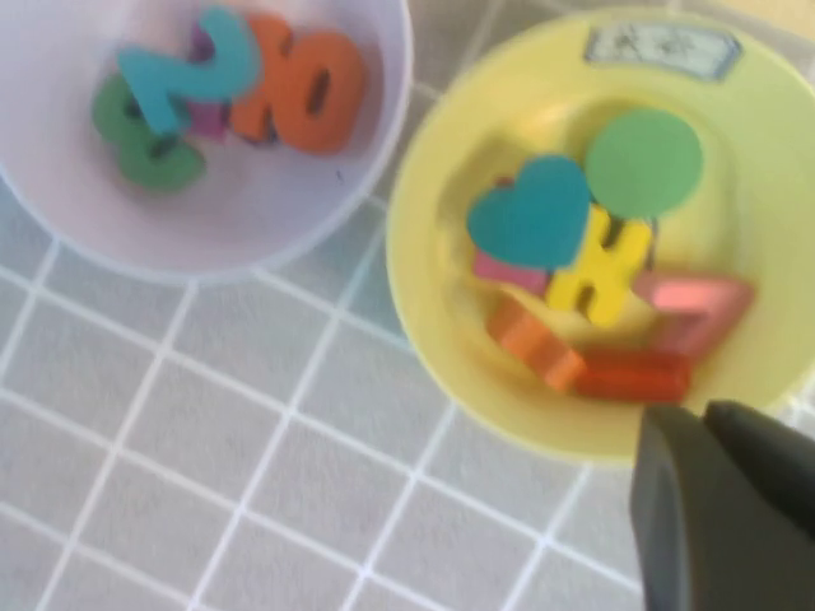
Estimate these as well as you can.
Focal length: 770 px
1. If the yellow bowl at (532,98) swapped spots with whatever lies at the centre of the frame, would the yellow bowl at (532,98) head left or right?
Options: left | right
left
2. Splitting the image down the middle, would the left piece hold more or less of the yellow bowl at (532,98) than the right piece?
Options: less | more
less
